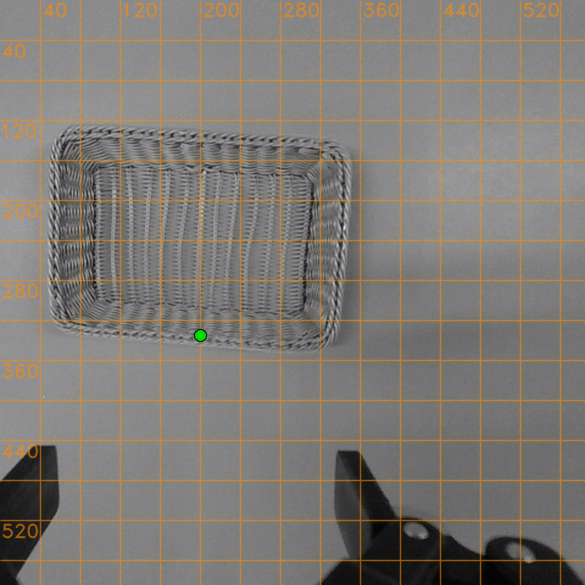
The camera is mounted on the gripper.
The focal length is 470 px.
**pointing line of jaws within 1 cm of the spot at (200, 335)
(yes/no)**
No.

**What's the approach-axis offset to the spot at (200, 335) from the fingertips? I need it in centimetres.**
Approx. 40.1 cm.

